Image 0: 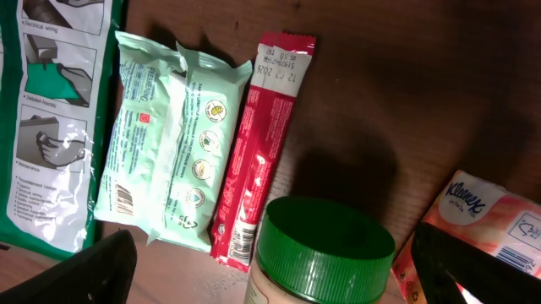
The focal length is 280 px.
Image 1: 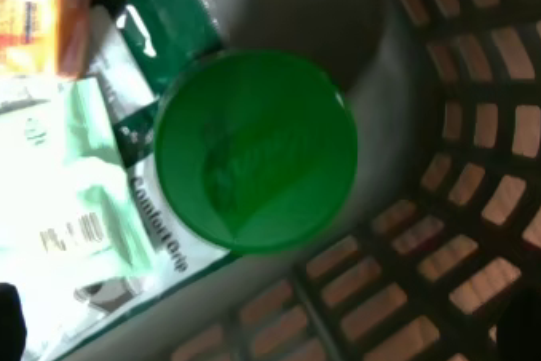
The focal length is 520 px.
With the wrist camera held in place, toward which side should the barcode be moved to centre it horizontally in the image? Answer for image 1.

right

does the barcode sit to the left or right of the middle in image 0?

left

